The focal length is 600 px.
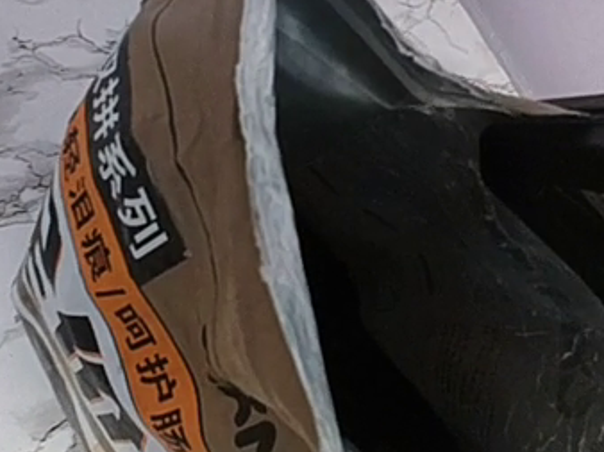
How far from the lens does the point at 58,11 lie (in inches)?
17.45

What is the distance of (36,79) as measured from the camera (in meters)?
0.416

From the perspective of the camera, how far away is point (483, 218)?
0.398ft

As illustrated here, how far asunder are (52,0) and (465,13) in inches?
17.00

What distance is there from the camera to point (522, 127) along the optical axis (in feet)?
0.348

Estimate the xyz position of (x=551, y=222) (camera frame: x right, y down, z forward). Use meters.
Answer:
(0.049, 0.000, 0.112)

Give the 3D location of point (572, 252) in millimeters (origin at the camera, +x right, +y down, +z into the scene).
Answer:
(52, 6, 109)

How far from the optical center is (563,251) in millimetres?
110

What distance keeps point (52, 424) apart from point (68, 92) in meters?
0.235

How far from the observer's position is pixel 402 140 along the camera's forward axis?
0.119 meters

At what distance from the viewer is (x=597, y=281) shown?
0.106m

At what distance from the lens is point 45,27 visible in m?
0.434

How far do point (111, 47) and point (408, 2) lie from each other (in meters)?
0.316

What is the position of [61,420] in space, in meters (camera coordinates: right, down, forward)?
(-0.148, 0.121, 0.341)

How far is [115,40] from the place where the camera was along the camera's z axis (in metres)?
0.452
